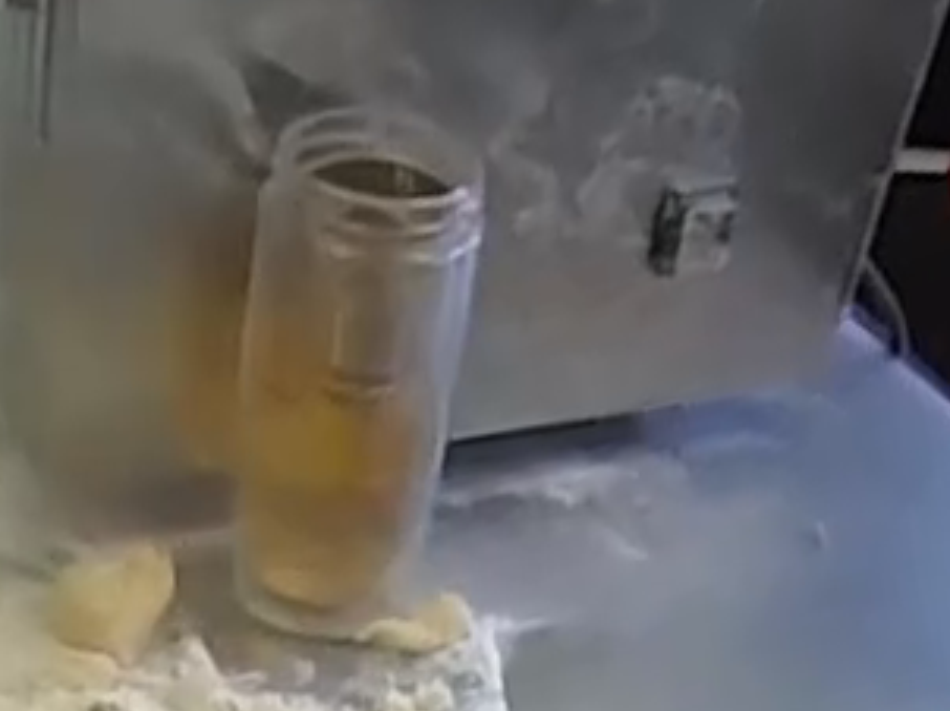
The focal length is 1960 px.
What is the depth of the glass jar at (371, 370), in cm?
71.6
